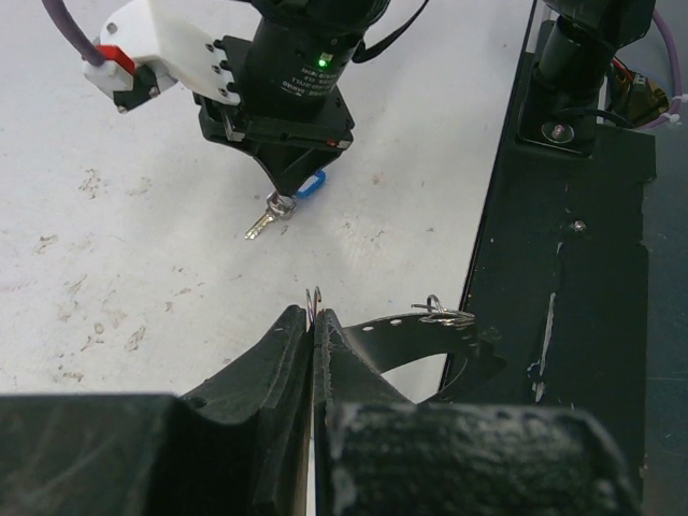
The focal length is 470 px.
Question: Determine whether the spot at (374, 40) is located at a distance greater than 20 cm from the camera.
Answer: yes

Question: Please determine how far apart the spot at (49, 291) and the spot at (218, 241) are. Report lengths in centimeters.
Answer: around 14.2 cm

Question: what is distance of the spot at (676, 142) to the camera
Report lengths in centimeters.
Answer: around 45.3 cm

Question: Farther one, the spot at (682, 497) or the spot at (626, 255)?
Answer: the spot at (626, 255)

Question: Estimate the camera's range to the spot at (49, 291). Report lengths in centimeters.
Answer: around 36.9 cm

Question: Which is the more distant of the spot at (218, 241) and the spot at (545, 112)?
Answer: the spot at (545, 112)

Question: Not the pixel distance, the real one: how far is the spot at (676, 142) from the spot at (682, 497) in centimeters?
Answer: around 32.3 cm

